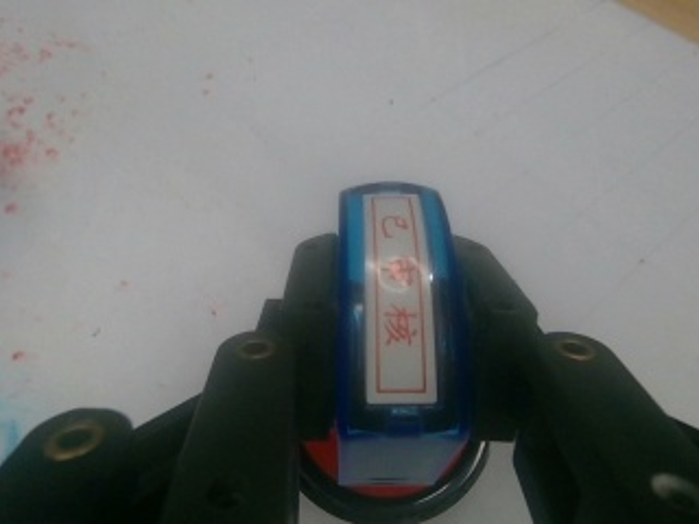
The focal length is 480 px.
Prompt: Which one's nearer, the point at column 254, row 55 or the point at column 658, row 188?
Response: the point at column 658, row 188

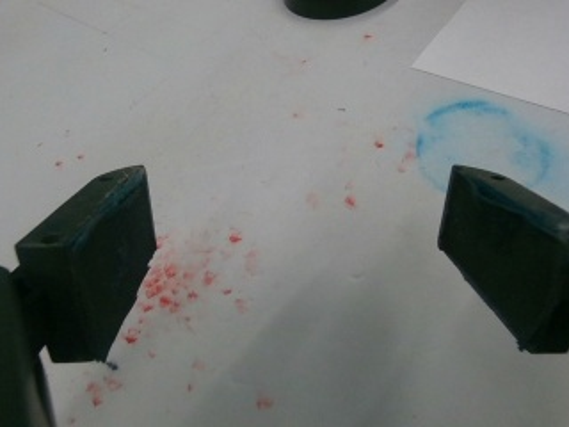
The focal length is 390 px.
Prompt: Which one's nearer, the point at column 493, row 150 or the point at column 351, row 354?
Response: the point at column 351, row 354

